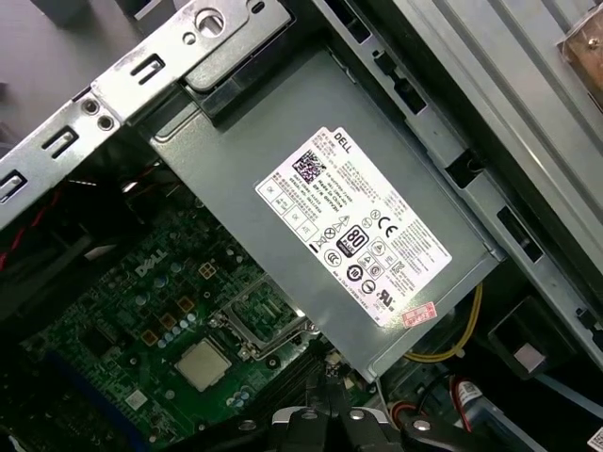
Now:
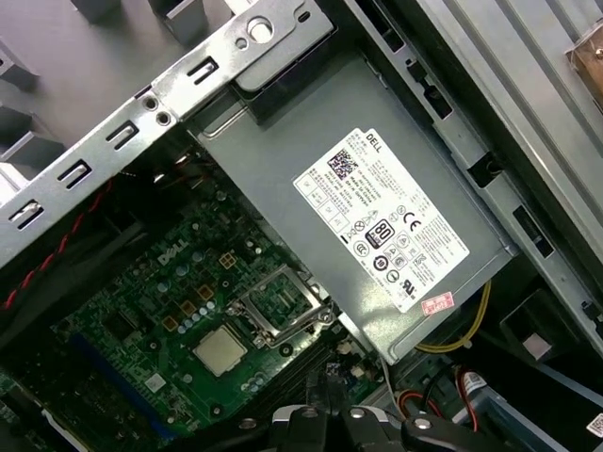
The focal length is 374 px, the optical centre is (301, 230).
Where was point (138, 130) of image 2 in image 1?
[77, 136]
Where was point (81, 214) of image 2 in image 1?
[22, 229]
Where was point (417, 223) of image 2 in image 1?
[394, 228]
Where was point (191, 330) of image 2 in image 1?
[172, 343]
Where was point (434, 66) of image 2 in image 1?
[405, 57]
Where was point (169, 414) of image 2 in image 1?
[151, 433]
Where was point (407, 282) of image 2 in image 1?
[384, 292]
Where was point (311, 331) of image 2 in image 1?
[297, 342]
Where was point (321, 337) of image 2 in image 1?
[309, 347]
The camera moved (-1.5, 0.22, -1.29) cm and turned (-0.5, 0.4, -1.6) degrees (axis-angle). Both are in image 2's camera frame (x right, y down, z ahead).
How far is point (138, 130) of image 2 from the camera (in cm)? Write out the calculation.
In image 1: (77, 136)
Lens distortion: small
With the camera's turn undone = (77, 136) rotated by (0.5, -0.4, 1.6) degrees = (76, 126)
Parallax in x = 76 - 138 = -62 px
Pixels from centre = 76 - 301 = -225 px
Depth = (focal length · move right - pixels from centre · move ahead) / parallax = (374 · (-1.5) - (-225) · (-1.29)) / (-62) = (-561 - 290.25) / (-62) = -851.25 / (-62) = 13.7 cm
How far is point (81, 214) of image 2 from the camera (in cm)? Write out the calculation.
In image 1: (22, 229)
Lens distortion: small
With the camera's turn undone = (22, 229) rotated by (0.5, -0.4, 1.6) degrees = (18, 218)
Parallax in x = 18 - 81 = -63 px
Pixels from centre = 18 - 301 = -283 px
Depth = (focal length · move right - pixels from centre · move ahead) / parallax = (374 · (-1.5) - (-283) · (-1.29)) / (-63) = (-561 - 365.07) / (-63) = -926.07 / (-63) = 14.7 cm
